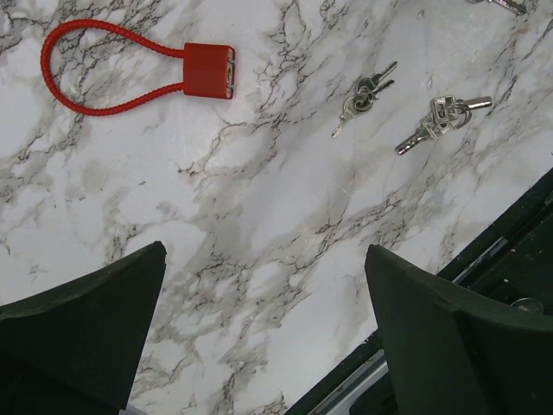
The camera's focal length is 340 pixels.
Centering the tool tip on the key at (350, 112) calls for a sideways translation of 5.8 cm to the right.
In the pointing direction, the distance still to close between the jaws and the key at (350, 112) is 13.0 cm.
